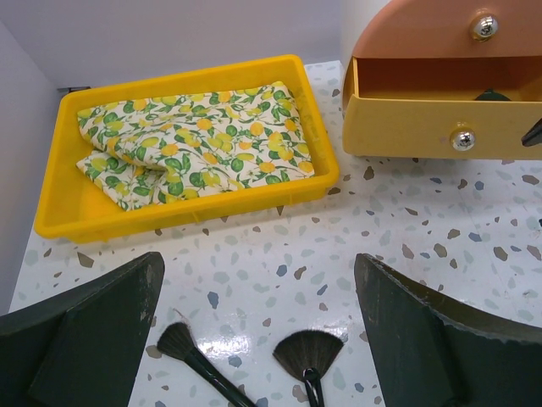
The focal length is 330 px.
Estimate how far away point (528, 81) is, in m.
0.38
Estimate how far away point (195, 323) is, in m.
0.38
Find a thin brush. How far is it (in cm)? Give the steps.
Location: (307, 352)
Edge pixels: (273, 355), (326, 371)
Size in the image = sqrt((326 - 273)**2 + (371 - 355)**2) = 55 px
Physical size ~ 5.7 cm
Distance = focal length * physical size / size in the image = 330 * 5.7 / 55 = 34.2 cm
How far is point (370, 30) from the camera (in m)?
0.31
